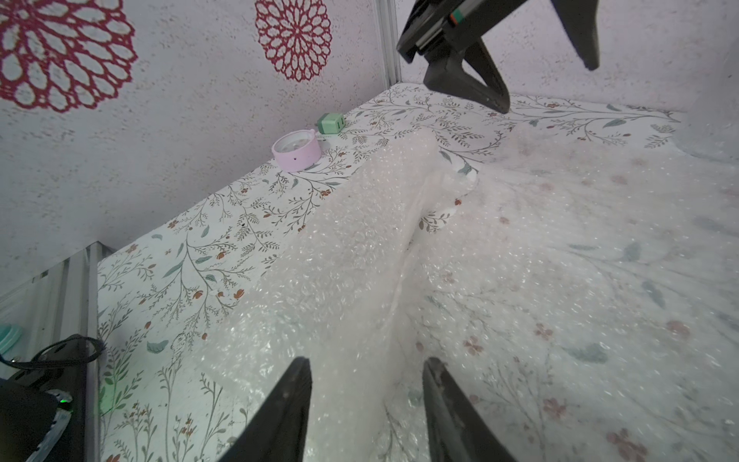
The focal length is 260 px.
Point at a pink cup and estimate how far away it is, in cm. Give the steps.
Pixel: (296, 149)
Edges: (275, 158), (318, 143)
Span in pixels = √((318 − 275)² + (158 − 143)²) = 46 px
Real span ≈ 7.9 cm
Depth = focal length × real span ÷ span in pixels = 260 × 7.9 ÷ 46 = 44.7 cm
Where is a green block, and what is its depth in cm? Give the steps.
Pixel: (332, 122)
Edges: (316, 123), (345, 123)
Span in pixels = 345 − 316 = 29 px
Real span ≈ 5.8 cm
Depth = focal length × real span ÷ span in pixels = 260 × 5.8 ÷ 29 = 52.0 cm
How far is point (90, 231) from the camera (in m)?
0.437
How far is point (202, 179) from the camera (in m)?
0.519
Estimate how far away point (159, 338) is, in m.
0.279
